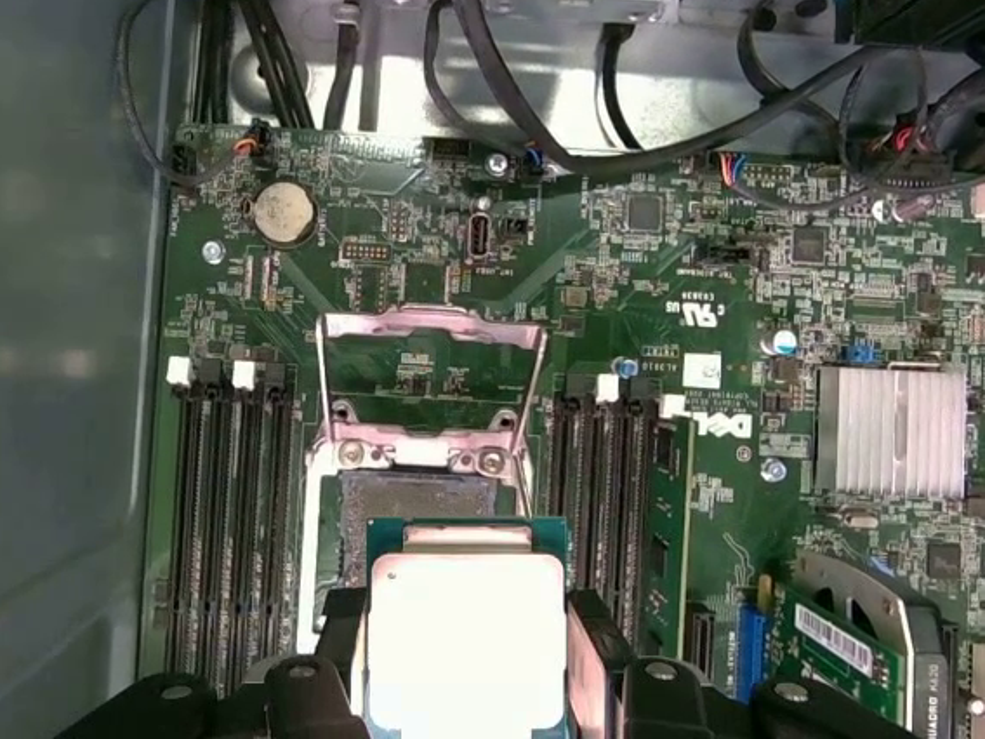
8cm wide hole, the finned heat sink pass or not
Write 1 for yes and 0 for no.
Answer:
1
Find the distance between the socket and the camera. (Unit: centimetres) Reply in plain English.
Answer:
About 22.6cm.
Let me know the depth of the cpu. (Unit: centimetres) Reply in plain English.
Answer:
I'd estimate 14.6cm.
